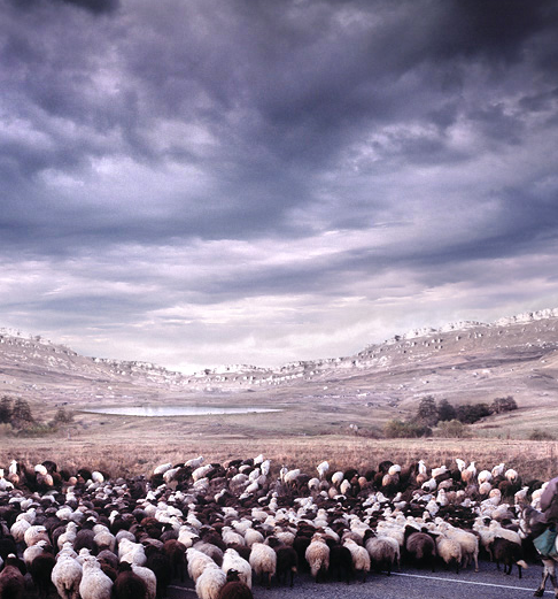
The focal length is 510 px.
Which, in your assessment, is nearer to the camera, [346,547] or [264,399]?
[346,547]

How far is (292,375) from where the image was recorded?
70399 millimetres

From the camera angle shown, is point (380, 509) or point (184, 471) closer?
point (380, 509)

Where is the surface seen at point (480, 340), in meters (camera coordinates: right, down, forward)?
(20.58, 4.81, 55.53)

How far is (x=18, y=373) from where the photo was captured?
126 ft

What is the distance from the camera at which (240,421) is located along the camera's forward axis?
1680 inches

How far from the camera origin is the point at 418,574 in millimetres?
12967

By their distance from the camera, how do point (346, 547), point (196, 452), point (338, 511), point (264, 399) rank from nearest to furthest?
point (346, 547) < point (338, 511) < point (196, 452) < point (264, 399)

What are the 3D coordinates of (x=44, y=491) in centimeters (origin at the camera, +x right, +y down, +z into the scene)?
(-1107, 911, 2214)

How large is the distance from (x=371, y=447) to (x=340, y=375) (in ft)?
120

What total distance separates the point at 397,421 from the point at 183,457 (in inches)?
729

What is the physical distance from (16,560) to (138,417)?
34.2 metres

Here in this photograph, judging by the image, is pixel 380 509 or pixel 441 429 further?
pixel 441 429

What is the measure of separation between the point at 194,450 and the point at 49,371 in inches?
778

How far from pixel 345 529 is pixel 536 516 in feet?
17.5

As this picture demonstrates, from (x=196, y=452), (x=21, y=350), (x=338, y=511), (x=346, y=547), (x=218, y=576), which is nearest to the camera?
(x=218, y=576)

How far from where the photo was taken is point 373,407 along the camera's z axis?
4626cm

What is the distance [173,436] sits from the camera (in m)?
35.3

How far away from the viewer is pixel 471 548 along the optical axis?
13143 mm

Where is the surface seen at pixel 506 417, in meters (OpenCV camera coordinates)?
(14.44, 7.88, 33.94)

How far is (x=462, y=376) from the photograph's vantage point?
150 ft

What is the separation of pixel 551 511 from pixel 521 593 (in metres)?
2.58

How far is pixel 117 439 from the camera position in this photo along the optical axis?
33.7 meters
